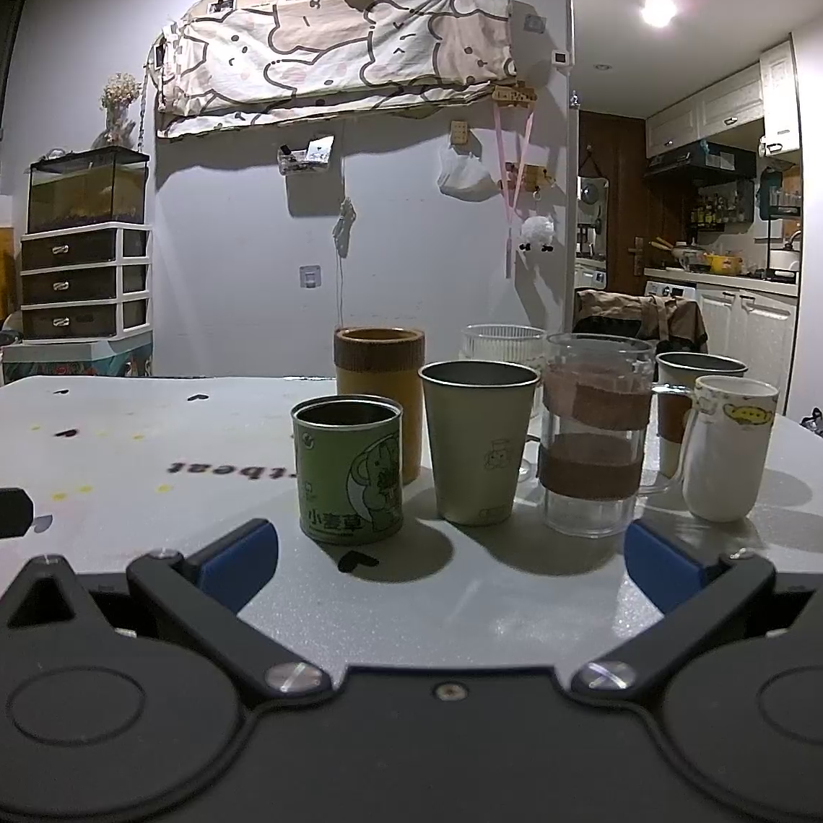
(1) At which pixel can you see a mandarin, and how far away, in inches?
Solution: Not found.
(2) Give a pixel on the white table, and its distance along the optical axis in inches.
Solution: <154, 423>, 21.2 inches
(3) Point to a pale green metal cup.
Solution: <479, 441>
(4) Point to a green tin, then give the depth in inches.
Solution: <348, 470>, 12.3 inches
(5) Does this frame include the white mug? Return a boolean.
Solution: True
